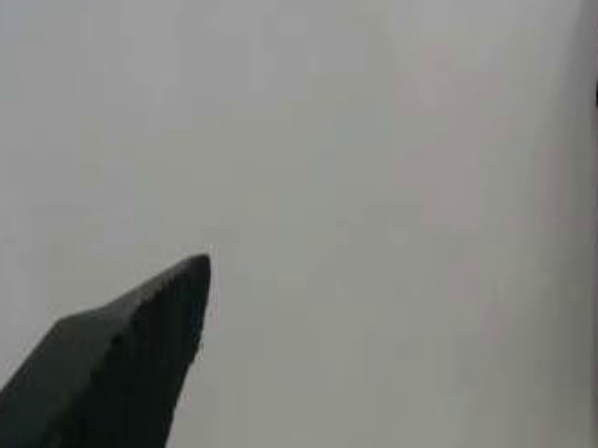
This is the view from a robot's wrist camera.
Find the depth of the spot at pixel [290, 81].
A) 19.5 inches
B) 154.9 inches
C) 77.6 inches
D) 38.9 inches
A
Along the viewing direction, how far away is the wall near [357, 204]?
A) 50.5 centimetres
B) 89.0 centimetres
A
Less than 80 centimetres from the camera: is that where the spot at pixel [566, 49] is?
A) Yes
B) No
A
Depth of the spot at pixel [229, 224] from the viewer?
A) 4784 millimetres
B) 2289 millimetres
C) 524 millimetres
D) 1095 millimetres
C
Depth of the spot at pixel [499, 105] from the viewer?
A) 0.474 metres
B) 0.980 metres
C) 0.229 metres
A
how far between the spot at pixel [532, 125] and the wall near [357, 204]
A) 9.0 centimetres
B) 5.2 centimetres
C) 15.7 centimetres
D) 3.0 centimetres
C
